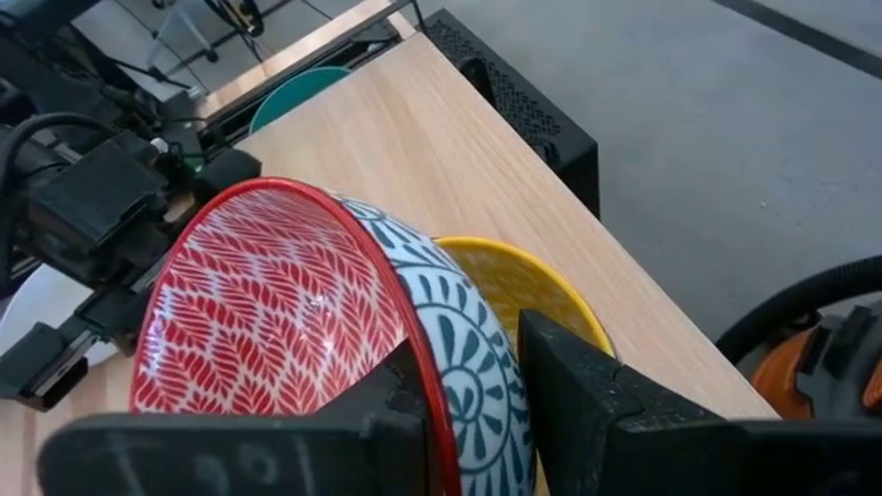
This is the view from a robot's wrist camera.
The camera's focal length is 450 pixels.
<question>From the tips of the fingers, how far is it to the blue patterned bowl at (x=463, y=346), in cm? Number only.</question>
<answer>3.1</answer>
